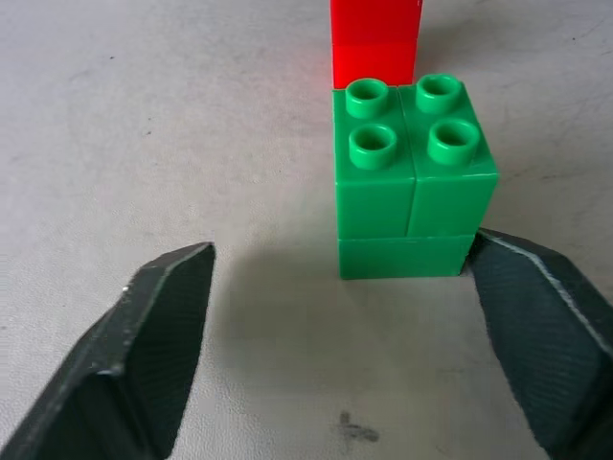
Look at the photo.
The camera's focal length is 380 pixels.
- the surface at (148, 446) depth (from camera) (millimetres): 65
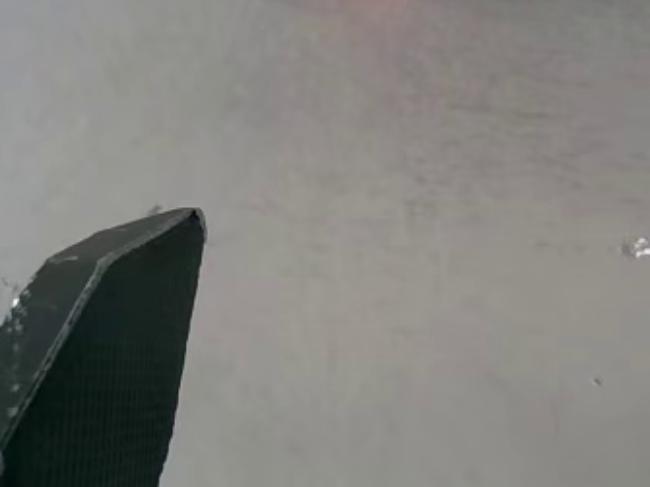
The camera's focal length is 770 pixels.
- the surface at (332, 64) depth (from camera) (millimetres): 246
